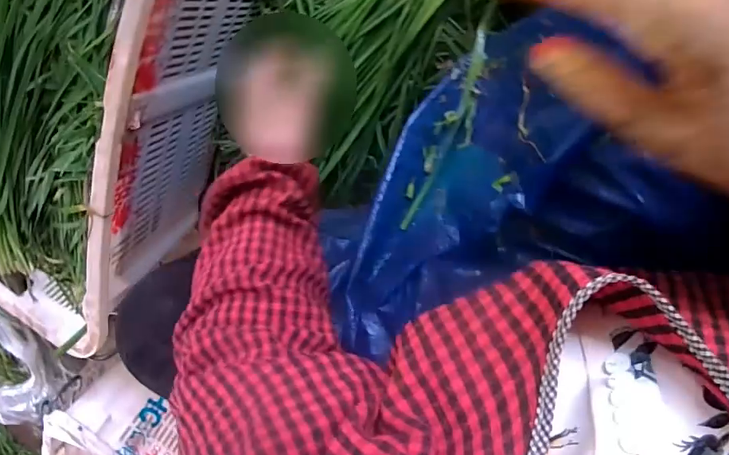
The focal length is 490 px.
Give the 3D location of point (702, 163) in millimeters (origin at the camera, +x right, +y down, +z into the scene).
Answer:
(121, -25, 145)

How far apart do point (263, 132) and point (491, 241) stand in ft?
0.875

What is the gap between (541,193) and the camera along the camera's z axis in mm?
324

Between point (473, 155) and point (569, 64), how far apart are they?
0.267m

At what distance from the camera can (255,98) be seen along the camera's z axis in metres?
0.456

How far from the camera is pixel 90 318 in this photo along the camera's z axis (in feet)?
1.734

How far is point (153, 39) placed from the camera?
440 mm

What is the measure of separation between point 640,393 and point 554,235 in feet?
0.533

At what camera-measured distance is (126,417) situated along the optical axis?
0.770m

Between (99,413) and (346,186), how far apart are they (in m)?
0.617

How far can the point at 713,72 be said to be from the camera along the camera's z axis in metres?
0.121

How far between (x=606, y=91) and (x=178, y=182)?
2.040ft

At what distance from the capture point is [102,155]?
431mm

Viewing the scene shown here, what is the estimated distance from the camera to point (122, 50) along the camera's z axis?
38.7cm

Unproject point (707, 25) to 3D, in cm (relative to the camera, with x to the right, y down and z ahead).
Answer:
(10.6, -6.8, 11.8)

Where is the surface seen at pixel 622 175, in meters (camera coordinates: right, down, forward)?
(0.165, -0.036, 0.284)

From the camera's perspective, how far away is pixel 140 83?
45.5cm
